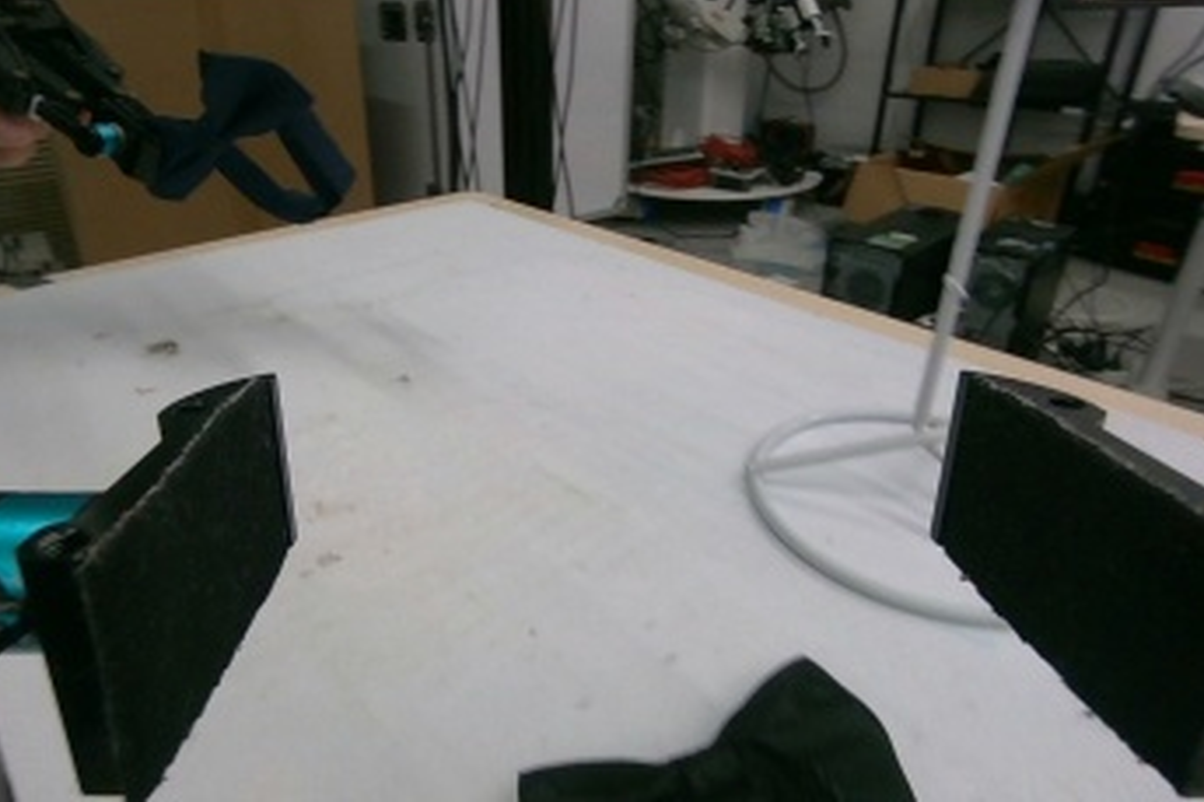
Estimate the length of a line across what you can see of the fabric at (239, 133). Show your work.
True span ≈ 9.1 cm
Edge pixels: (159, 118), (338, 152)
Apparent span = √((338 − 159)² + (152 − 118)²) = 182 px
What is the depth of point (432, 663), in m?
0.237
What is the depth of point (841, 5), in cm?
302.1
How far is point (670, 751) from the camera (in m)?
0.208
